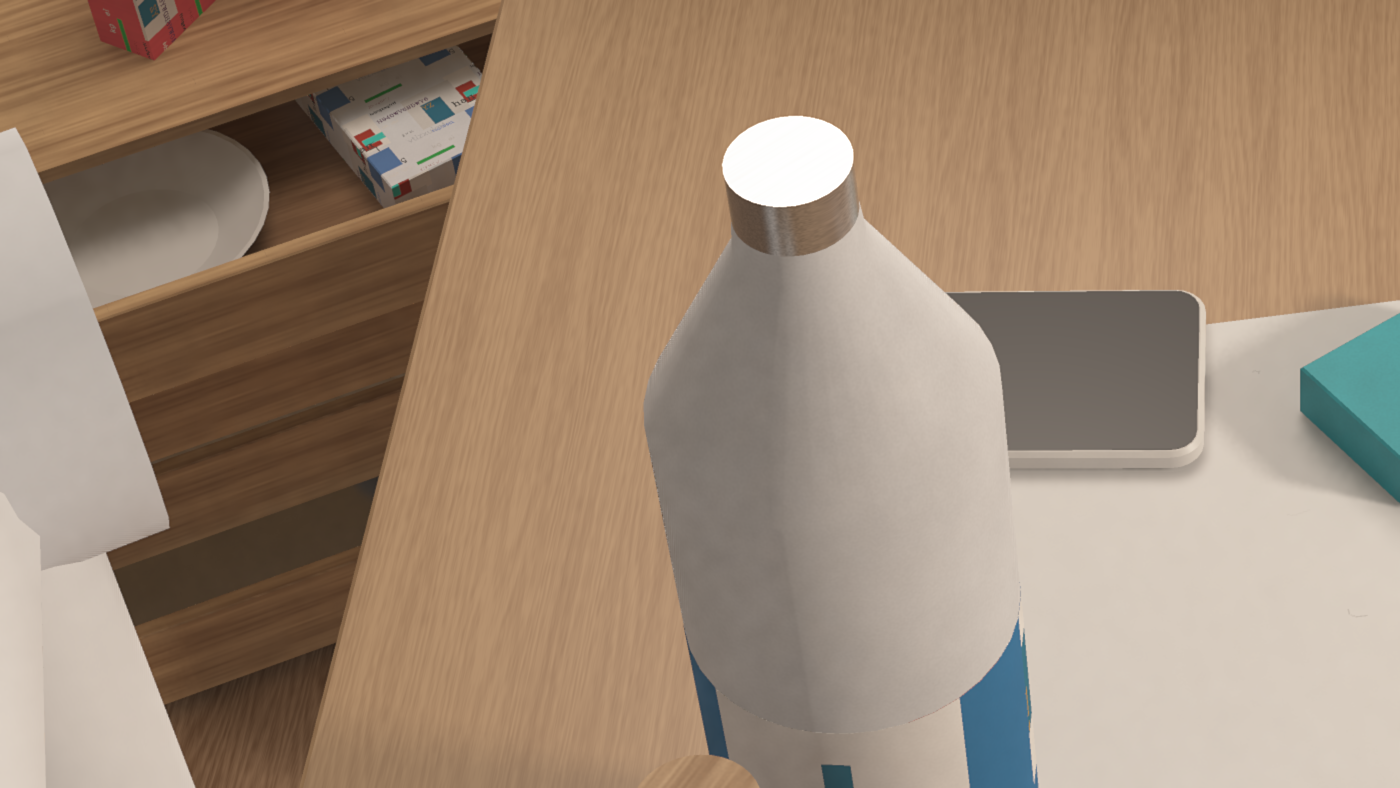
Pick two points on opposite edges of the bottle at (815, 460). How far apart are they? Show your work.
Actual size ≈ 8.6 cm
Opposite edges: (654, 476), (1006, 443)
Size in the image = √((1006 − 654)² + (476 − 443)²) = 354 px
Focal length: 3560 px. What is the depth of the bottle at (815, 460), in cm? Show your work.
Depth = focal length × actual size ÷ size in the image = 3560 × 8.6 ÷ 354 = 86.5 cm
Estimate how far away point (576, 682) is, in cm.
111.8
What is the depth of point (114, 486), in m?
0.664
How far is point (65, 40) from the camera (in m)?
2.122
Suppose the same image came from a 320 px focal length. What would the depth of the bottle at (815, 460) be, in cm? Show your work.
Depth = focal length × actual size ÷ size in the image = 320 × 8.6 ÷ 354 = 7.8 cm
